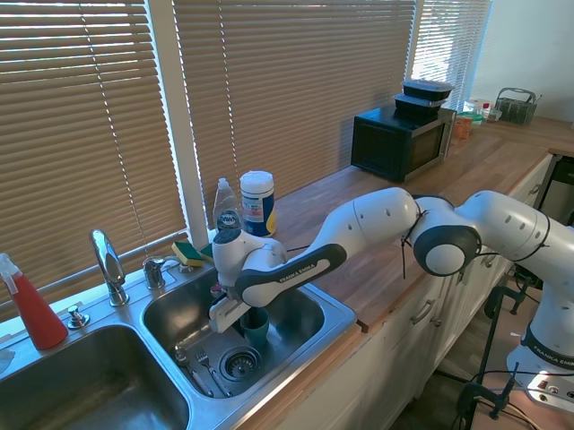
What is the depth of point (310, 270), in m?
0.751
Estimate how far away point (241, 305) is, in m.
0.959
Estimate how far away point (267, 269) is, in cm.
78.0
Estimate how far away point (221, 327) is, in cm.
92.0
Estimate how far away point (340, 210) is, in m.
0.769
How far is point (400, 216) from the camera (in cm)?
71.1
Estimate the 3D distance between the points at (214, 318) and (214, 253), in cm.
16.9
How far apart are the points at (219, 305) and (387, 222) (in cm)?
46.3
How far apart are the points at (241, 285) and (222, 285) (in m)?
0.136
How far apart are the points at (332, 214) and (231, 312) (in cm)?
38.2
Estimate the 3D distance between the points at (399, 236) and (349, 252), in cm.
11.3
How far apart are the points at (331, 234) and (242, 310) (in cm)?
37.5
